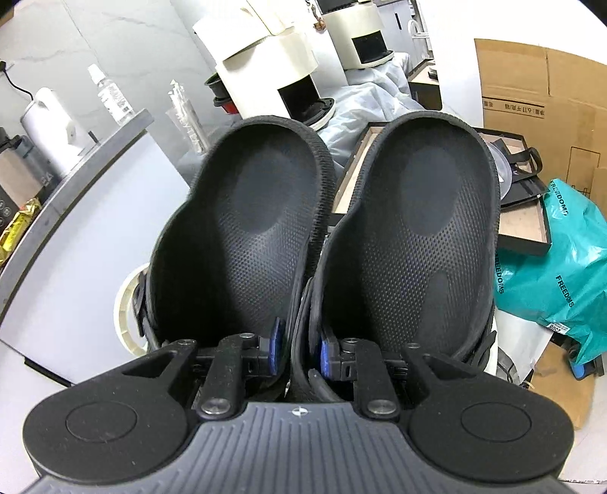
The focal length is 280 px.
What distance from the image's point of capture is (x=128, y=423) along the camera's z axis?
4.4 centimetres

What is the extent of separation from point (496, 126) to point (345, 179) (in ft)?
1.452

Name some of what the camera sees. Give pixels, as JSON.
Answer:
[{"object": "cardboard box", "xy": [539, 114]}]

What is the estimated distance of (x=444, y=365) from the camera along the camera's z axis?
0.238 ft

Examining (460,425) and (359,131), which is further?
(359,131)

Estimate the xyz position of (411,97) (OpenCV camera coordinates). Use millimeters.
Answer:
(366, -530, 782)

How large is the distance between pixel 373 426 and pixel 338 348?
0.044 metres

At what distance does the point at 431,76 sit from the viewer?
0.797m

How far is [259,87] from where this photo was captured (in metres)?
0.515

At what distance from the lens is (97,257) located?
41.4cm

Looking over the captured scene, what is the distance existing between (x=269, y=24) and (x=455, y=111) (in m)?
0.539

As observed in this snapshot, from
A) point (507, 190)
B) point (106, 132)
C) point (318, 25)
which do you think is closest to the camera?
point (507, 190)

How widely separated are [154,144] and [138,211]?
13.3 cm

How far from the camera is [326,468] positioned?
4.0 centimetres

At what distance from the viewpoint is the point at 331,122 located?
1.961ft

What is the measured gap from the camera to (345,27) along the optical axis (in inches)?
27.79

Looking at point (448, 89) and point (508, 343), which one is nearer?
point (508, 343)

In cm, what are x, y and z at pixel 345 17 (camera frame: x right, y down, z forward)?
(14.6, -79.9, 67.9)
